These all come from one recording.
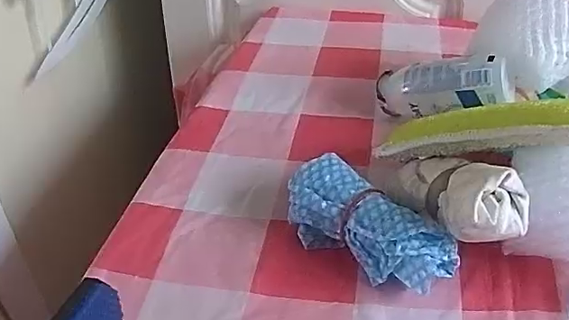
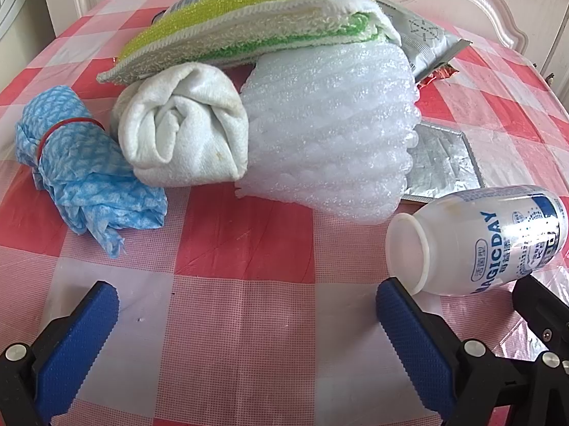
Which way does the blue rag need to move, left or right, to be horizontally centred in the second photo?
right
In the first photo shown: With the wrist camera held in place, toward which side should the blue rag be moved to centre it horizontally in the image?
left
